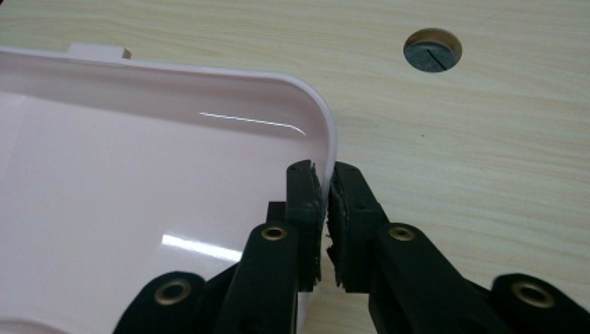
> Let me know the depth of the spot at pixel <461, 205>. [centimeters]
22.4 cm
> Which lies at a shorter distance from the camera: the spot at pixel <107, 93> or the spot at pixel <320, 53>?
the spot at pixel <107, 93>
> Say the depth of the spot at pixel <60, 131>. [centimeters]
20.9 cm
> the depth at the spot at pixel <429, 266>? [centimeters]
6.1 cm
